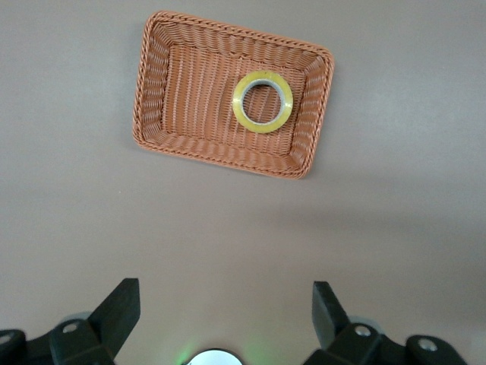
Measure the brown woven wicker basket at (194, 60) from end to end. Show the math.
Physical size: about 34.0 cm
Opposite edges: (138, 75), (322, 116)
Apparent size = sqrt((322 - 138)^2 + (116 - 75)^2) = 189 px
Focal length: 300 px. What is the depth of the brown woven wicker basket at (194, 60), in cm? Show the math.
Depth = focal length * physical size / apparent size = 300 * 34.0 / 189 = 54.0 cm
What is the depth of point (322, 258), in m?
0.659
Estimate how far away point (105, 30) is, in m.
0.565
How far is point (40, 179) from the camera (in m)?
0.620
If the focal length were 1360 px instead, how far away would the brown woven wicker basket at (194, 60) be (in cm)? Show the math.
Depth = focal length * physical size / apparent size = 1360 * 34.0 / 189 = 244.7 cm
